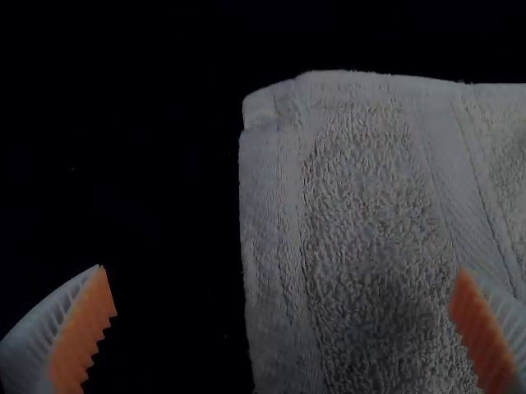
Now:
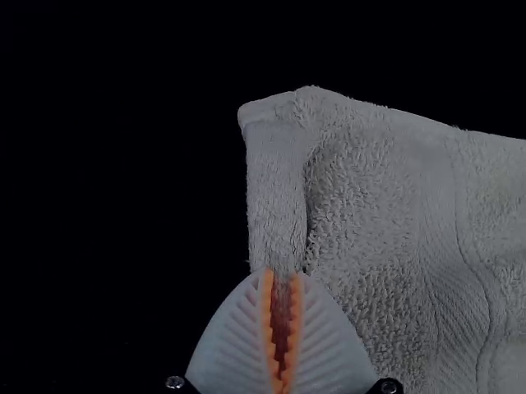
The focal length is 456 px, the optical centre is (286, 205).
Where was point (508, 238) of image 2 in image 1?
out of view
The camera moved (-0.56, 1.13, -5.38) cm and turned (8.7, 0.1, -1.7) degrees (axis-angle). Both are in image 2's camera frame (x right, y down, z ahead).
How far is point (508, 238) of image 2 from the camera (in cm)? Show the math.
In image 1: out of view, so can't triangulate
Estimated depth ≈ 16.0 cm
